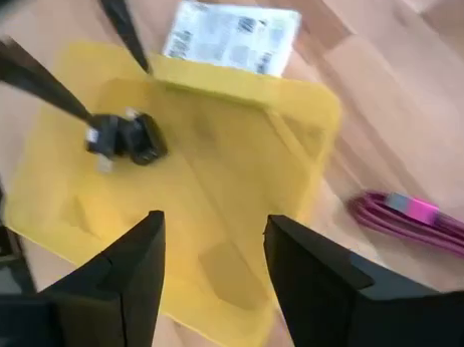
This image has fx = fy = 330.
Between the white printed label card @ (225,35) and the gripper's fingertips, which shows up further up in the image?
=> The white printed label card @ (225,35)
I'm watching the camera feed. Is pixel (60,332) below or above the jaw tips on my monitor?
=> Below
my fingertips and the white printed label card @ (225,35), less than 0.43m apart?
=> Yep
